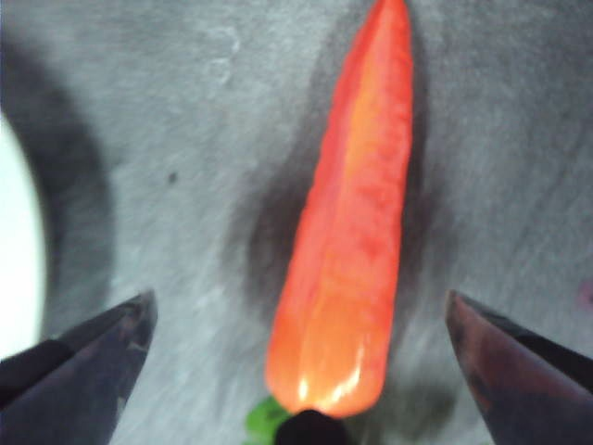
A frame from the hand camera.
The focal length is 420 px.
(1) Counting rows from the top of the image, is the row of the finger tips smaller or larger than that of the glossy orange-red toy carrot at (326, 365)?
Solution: The row number is smaller for the finger tips.
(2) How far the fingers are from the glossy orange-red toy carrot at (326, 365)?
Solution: I estimate 2.1 cm.
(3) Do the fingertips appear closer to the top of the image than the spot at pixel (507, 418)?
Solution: Yes.
